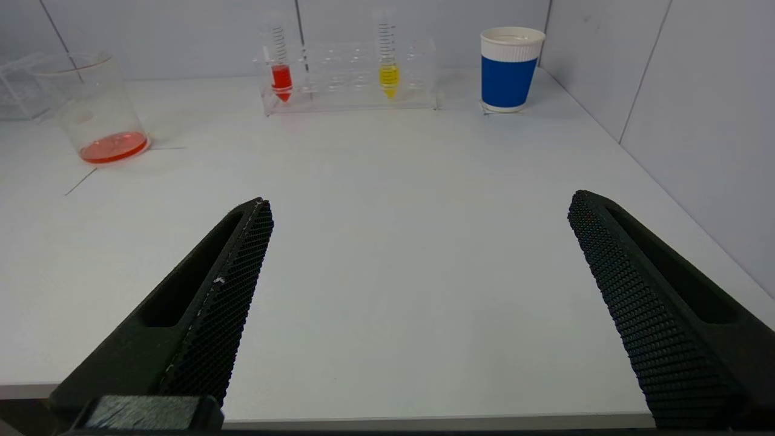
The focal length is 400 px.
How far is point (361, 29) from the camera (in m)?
0.64
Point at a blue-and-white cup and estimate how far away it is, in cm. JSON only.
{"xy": [510, 43], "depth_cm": 45.6}
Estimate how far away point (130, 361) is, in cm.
6.9
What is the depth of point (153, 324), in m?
0.08
